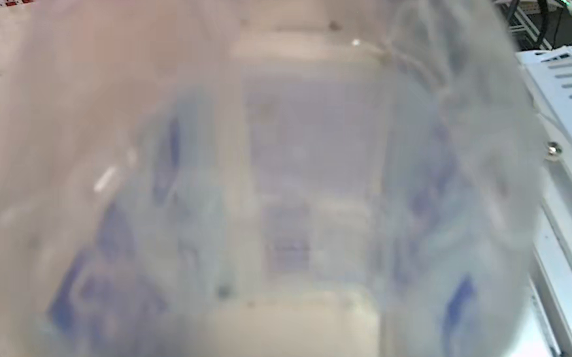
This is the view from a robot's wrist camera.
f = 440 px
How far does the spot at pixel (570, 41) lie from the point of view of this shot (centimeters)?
30.6
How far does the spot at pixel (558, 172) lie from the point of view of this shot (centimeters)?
22.9
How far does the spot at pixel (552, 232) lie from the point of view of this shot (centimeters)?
20.9
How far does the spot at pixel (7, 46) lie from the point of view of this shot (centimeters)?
51.7
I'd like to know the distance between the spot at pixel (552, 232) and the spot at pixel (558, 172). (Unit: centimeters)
3.7
